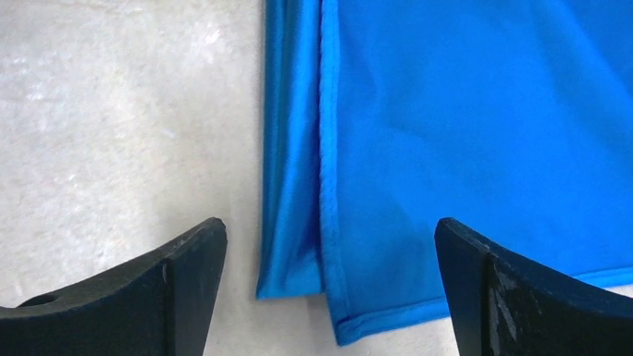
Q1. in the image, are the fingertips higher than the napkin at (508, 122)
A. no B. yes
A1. A.

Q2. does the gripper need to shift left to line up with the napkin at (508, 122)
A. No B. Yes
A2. A.

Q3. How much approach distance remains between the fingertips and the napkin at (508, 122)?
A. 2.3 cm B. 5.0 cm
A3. B.

